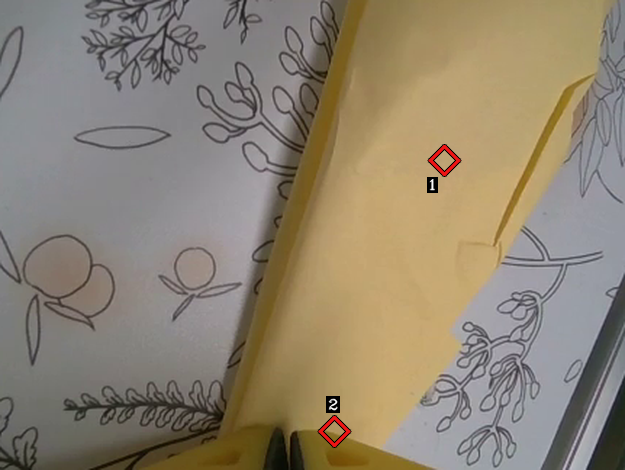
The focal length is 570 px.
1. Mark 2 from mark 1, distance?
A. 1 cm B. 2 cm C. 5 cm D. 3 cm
C
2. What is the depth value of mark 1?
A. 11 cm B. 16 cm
A
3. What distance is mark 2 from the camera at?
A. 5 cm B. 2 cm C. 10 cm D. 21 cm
C
